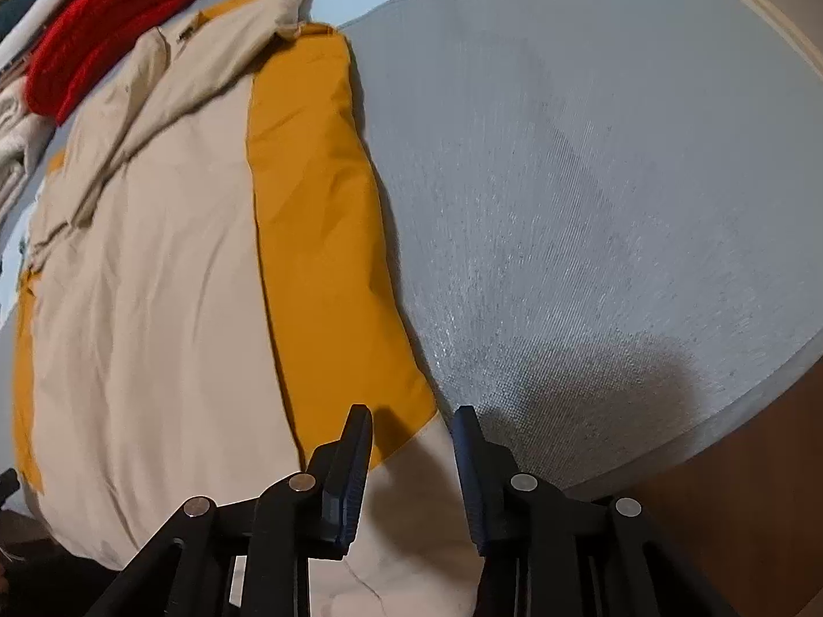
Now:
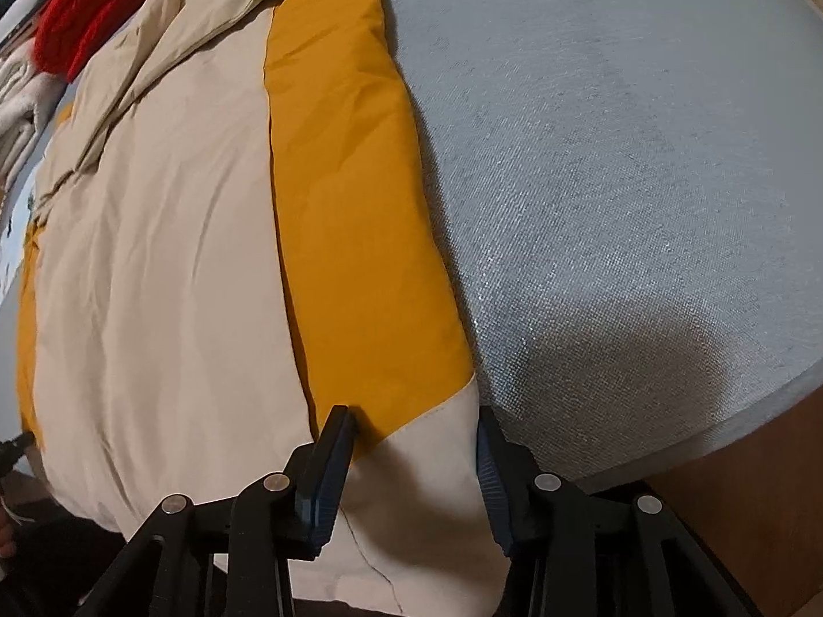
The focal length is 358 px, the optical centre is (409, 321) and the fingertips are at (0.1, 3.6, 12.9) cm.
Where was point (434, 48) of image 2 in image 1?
[397, 126]
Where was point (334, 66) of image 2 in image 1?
[308, 149]
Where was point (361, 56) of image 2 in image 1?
[332, 140]
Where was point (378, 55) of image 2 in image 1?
[347, 138]
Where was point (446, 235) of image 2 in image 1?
[406, 303]
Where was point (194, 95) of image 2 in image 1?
[183, 164]
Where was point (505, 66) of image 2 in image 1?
[459, 142]
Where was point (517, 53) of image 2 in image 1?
[471, 128]
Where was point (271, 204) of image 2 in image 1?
[259, 278]
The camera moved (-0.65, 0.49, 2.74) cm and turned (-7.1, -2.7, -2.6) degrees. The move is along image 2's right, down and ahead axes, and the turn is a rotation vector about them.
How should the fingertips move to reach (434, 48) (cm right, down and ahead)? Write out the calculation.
Match in image 1: (397, 126)
Lens distortion: too large to triangulate
Depth ≈ 14.9 cm
Right of the camera ≈ 1.3 cm
Down from the camera ≈ -14.5 cm
Offset = (right, down, depth) − fingertips = (1.3, -14.5, 14.9) − (0.1, 3.6, 12.9) = (1.2, -18.1, 2.0) cm
If I closed now, would that point be between the fingertips? no
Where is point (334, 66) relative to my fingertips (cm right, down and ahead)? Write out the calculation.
Match in image 1: (308, 149)
Lens distortion: too large to triangulate
Depth ≈ 14.6 cm
Right of the camera ≈ -3.9 cm
Down from the camera ≈ -13.1 cm
Offset = (right, down, depth) − fingertips = (-3.9, -13.1, 14.6) − (0.1, 3.6, 12.9) = (-4.0, -16.7, 1.7) cm
If I closed now, would that point be between the fingertips? no
